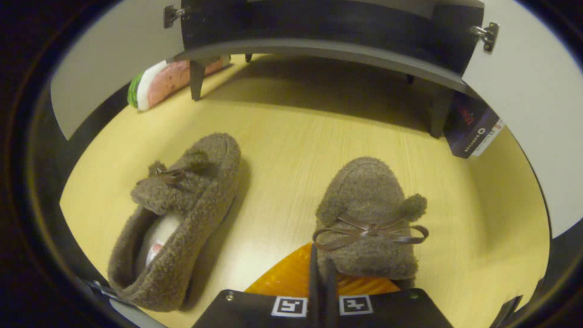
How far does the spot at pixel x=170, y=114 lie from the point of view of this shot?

324 mm

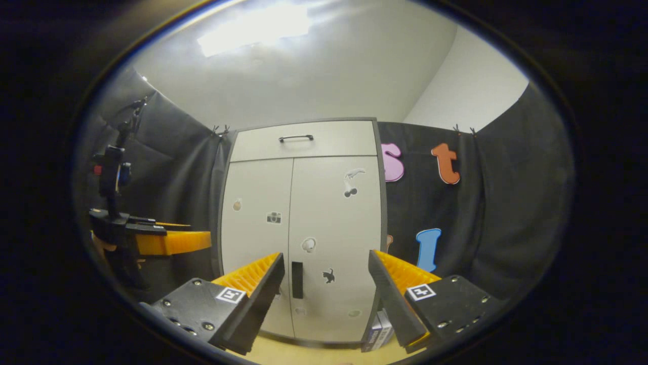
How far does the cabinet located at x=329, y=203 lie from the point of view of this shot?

438 mm

